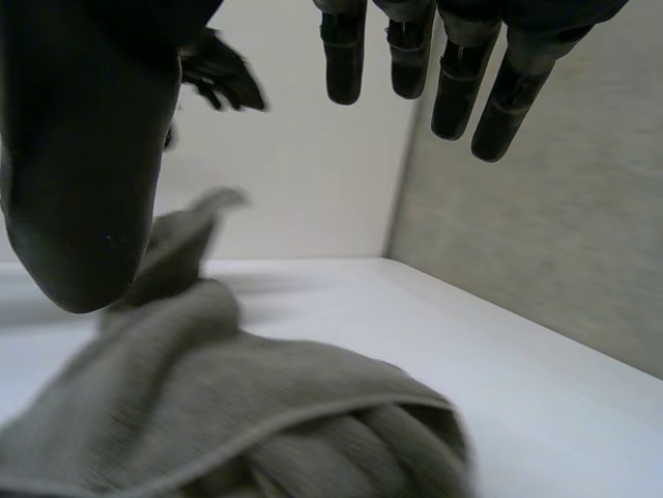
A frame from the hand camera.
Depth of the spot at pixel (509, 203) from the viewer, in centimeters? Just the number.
71.7

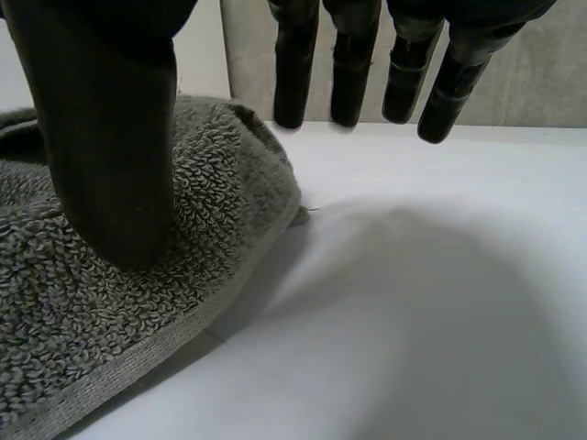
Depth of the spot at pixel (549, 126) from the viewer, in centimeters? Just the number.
48.1

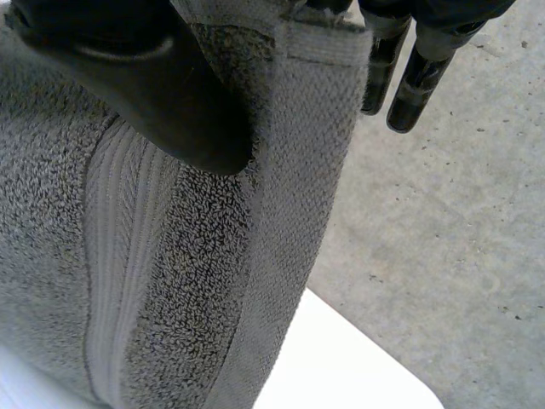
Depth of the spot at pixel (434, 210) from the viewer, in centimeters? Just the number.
62.9

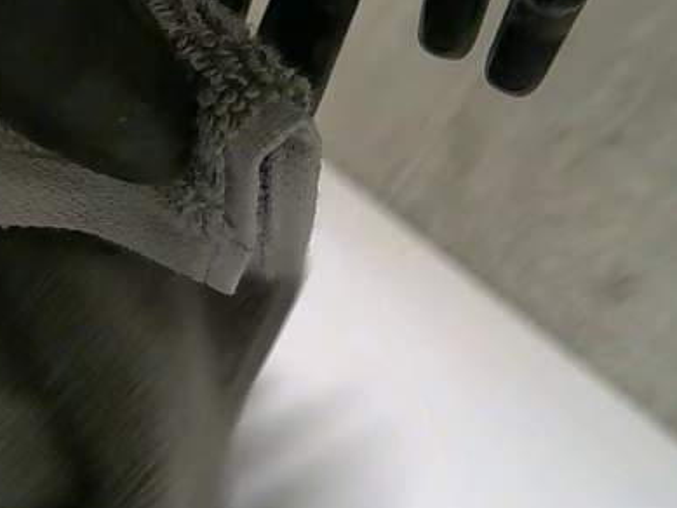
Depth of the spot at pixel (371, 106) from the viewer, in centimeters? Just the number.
69.5

